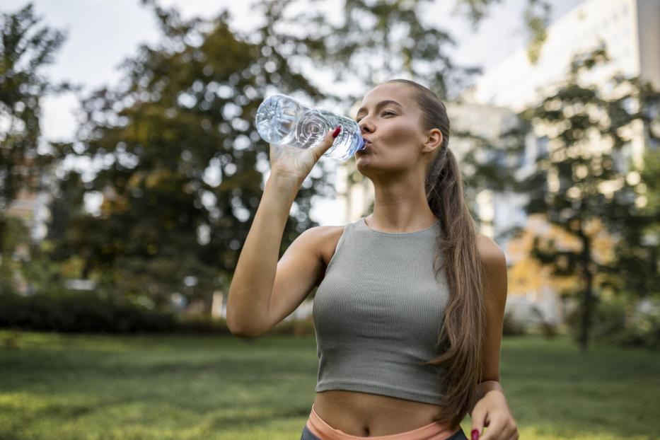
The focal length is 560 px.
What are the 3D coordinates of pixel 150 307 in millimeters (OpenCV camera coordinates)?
(-6638, 3228, 20656)

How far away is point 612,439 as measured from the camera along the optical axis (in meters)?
6.11

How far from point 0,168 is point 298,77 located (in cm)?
1279

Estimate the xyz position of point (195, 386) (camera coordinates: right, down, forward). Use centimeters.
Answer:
(-216, 267, 898)

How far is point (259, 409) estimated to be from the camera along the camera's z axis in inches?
283

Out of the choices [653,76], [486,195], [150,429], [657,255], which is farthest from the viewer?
[653,76]

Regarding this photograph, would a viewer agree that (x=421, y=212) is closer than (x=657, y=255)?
Yes

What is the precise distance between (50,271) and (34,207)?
27880 millimetres

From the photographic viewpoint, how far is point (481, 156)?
21781 mm

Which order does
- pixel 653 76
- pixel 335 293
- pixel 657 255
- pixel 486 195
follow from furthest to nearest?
1. pixel 653 76
2. pixel 486 195
3. pixel 657 255
4. pixel 335 293

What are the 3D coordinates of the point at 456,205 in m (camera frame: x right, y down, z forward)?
(0.49, -0.06, 2.19)

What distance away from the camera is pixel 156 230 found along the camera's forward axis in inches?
773

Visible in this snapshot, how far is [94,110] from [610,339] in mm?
22680

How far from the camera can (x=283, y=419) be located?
6.64m

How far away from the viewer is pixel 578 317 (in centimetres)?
2534

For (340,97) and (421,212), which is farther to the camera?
(340,97)

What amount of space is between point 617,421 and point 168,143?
15504 mm

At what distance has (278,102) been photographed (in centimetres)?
206

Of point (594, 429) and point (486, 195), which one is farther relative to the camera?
point (486, 195)

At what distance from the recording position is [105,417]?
6312 millimetres

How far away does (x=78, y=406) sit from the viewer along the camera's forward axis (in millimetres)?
6902

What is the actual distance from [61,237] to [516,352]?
686 inches

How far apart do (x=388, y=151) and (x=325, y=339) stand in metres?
0.70
